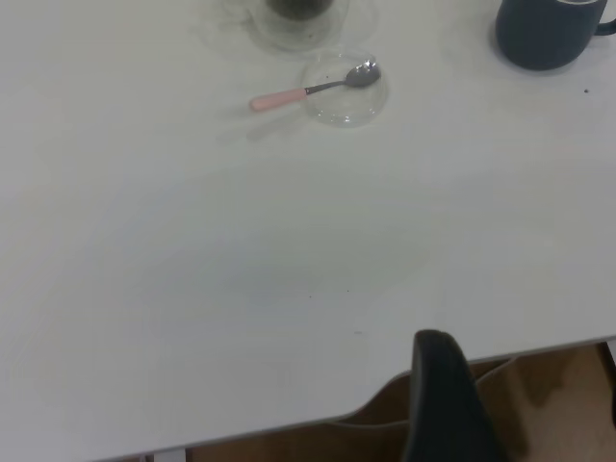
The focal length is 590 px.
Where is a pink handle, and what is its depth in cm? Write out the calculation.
Location: (268, 101)
Edge pixels: (250, 106), (305, 92)
Span in pixels = sqrt((305 - 250)^2 + (106 - 92)^2) = 57 px
Real span: about 5.6 cm
Distance from the camera = focal length * real span / span in pixels = 590 * 5.6 / 57 = 58.0 cm
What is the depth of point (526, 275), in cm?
49.9
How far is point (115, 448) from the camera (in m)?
0.43
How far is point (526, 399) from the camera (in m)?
1.27
